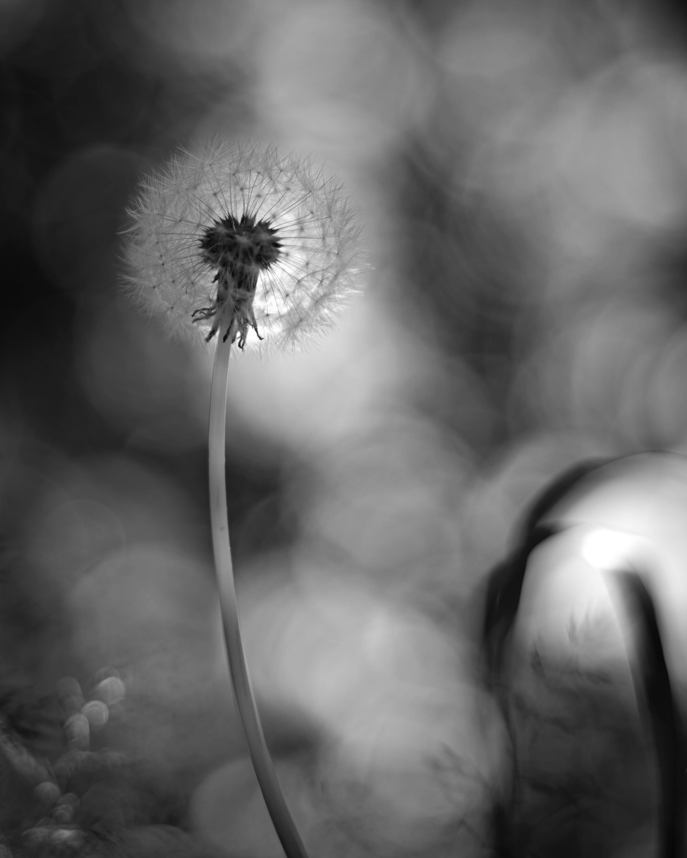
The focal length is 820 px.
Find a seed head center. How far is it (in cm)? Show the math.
Position in the image: (240, 245)
Endpoints: (200, 244), (281, 246)
Size in the image = sqrt((281 - 200)^2 + (246 - 244)^2) = 81 px
Actual size: about 1.4 cm
Depth = focal length * actual size / size in the image = 820 * 1.4 / 81 = 14.2 cm
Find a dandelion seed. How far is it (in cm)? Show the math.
Position in the image: (243, 247)
Endpoints: (131, 226), (360, 266)
Size in the image = sqrt((360 - 131)^2 + (266 - 226)^2) = 232 px
Actual size: about 4.4 cm
Depth = focal length * actual size / size in the image = 820 * 4.4 / 232 = 15.6 cm
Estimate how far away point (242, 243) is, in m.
0.14
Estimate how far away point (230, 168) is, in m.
0.15
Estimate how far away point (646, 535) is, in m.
0.10
